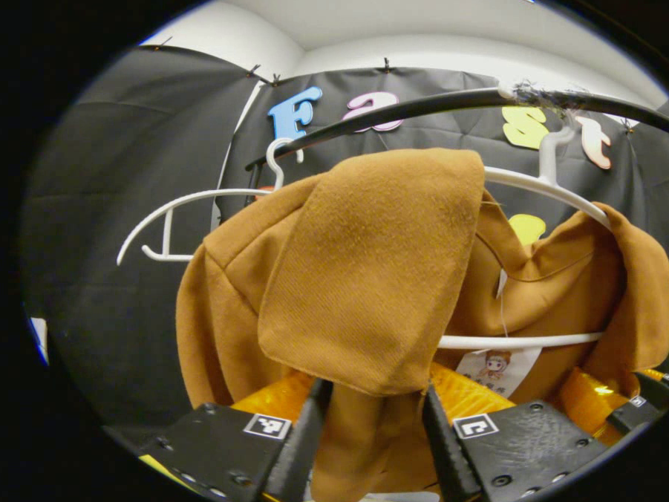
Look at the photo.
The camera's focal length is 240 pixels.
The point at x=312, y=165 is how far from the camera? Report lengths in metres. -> The camera is 0.752 m from the point at x=312, y=165.
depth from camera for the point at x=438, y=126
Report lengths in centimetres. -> 59.2 cm from the camera.
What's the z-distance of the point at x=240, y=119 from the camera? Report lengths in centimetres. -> About 85.6 cm.
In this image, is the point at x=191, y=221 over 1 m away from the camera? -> no
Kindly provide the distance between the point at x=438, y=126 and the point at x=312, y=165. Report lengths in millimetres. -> Just about 432 mm.
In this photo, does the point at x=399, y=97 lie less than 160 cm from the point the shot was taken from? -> yes
